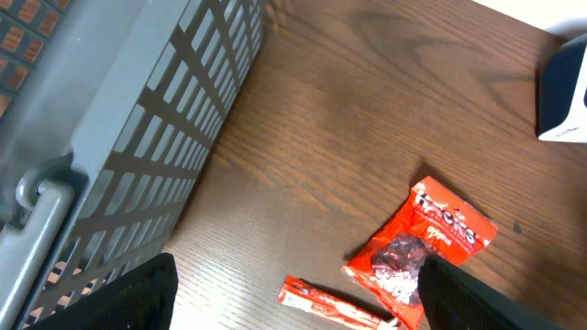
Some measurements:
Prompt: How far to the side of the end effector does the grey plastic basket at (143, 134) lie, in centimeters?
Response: 8.4 centimeters to the left

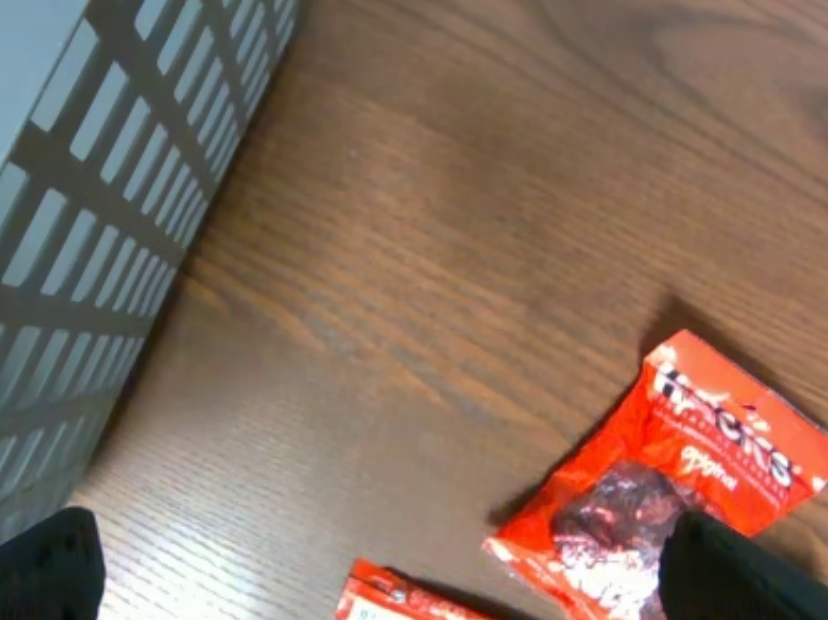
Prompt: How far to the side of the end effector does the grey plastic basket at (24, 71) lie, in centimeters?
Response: 6.1 centimeters to the left

